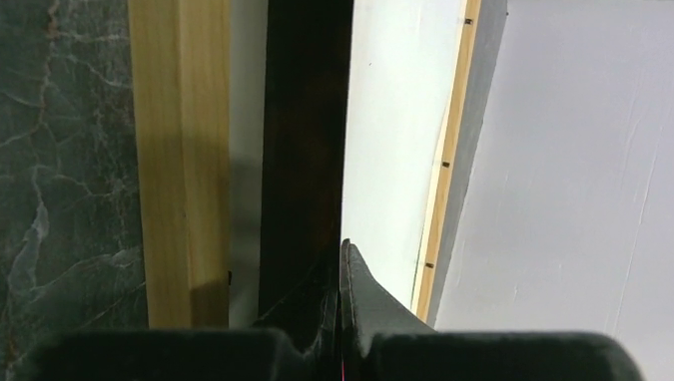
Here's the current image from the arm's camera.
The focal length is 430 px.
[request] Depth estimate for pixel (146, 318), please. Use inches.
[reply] 4.5
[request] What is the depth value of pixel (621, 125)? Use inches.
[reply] 23.8
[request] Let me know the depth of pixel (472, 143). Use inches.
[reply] 24.1
